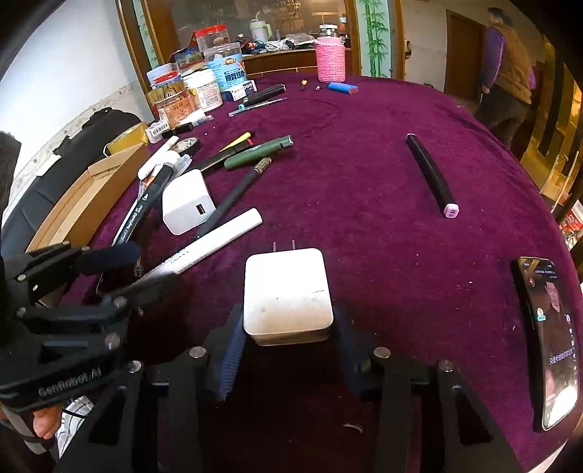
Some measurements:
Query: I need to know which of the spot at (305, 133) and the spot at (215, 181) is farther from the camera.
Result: the spot at (305, 133)
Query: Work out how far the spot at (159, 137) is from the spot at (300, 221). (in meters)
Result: 0.420 m
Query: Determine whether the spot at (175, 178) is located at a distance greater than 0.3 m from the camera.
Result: no
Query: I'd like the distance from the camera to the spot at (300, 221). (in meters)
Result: 0.180 m
